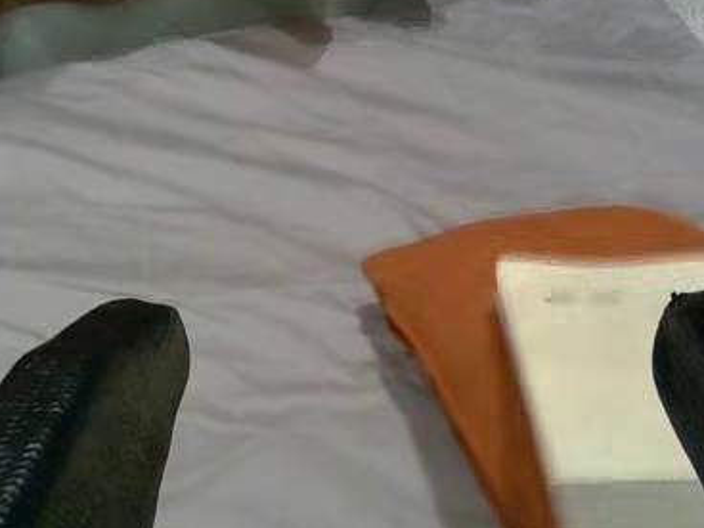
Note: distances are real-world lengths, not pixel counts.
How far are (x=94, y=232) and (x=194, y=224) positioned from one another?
0.084m

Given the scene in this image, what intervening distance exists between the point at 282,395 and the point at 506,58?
483mm

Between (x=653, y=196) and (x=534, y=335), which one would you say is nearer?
(x=534, y=335)

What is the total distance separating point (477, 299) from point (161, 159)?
41.3 cm

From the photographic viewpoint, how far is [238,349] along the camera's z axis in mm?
541

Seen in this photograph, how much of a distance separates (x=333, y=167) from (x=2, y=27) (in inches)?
17.84

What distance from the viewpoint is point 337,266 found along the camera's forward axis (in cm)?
60.3

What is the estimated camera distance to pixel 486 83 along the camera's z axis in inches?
30.89

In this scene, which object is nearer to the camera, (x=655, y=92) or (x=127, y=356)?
(x=127, y=356)

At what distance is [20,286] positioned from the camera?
612 mm

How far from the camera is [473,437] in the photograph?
14.63 inches

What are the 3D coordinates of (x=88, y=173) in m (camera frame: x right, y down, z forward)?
(-0.244, -0.085, 0.726)

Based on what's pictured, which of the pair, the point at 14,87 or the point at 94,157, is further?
the point at 14,87

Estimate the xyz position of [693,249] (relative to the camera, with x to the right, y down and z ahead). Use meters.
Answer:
(0.205, -0.009, 0.457)

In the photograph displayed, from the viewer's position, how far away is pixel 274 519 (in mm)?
434

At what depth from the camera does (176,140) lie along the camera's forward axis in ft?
2.497

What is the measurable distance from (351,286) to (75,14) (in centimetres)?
53.3

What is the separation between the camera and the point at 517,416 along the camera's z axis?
0.354 meters

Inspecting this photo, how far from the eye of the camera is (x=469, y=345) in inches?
15.99

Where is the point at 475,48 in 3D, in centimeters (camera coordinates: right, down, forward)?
(13.6, -23.6, 84.4)

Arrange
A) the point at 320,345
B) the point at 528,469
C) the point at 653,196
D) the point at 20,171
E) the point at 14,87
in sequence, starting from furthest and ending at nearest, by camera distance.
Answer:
the point at 14,87 → the point at 20,171 → the point at 653,196 → the point at 320,345 → the point at 528,469

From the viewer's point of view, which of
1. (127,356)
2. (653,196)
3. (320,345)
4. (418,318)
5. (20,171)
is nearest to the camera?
(127,356)

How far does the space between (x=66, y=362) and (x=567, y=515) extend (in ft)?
0.741
